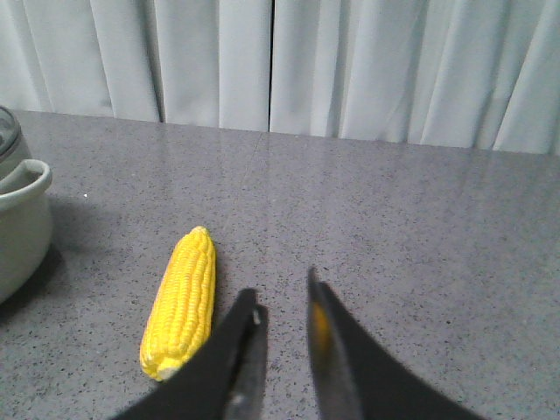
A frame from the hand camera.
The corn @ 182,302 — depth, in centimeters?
34 cm
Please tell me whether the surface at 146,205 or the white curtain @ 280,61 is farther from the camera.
The white curtain @ 280,61
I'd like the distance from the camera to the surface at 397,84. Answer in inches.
28 in
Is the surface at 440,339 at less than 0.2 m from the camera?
No
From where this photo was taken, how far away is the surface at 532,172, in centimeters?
68 cm
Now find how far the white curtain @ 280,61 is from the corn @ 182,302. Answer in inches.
19 in
